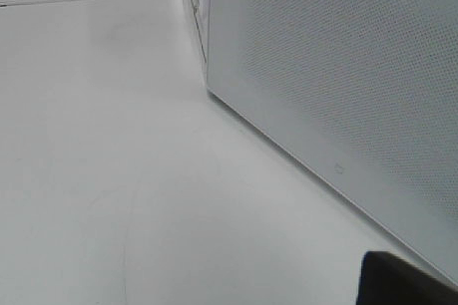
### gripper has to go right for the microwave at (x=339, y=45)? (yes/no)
Yes.

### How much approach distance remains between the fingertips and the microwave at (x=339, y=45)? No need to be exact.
26cm.

